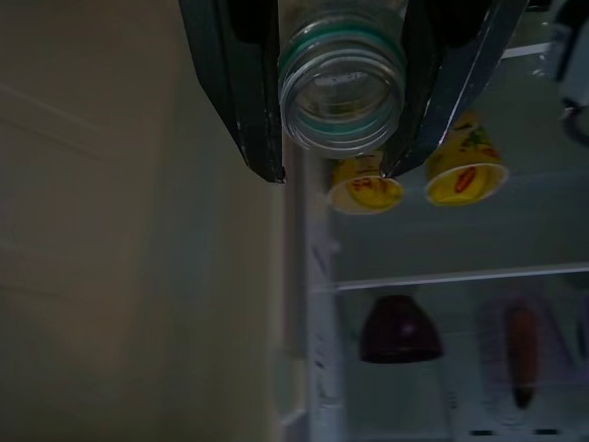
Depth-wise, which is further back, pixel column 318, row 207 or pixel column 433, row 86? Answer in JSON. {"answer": "pixel column 318, row 207"}
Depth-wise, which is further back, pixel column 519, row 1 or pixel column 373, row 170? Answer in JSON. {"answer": "pixel column 373, row 170"}
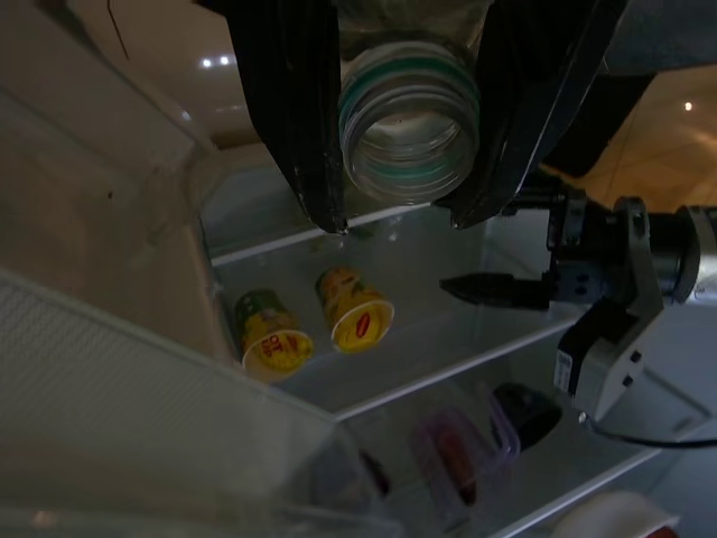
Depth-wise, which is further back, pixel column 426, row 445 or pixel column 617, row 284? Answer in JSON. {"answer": "pixel column 426, row 445"}
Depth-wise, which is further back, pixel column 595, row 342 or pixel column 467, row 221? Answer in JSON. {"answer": "pixel column 595, row 342"}
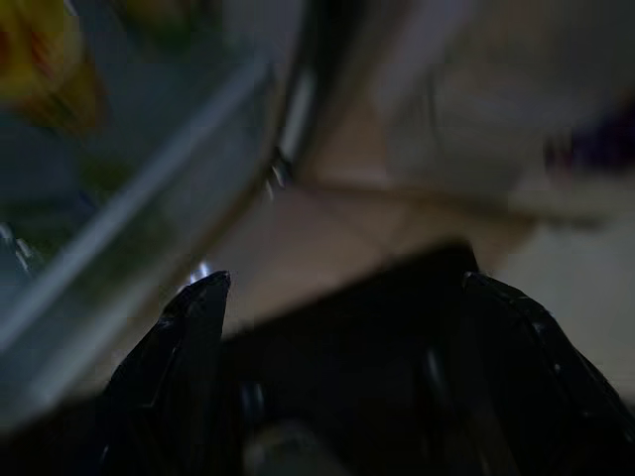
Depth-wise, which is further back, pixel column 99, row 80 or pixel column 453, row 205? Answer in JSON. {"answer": "pixel column 453, row 205"}
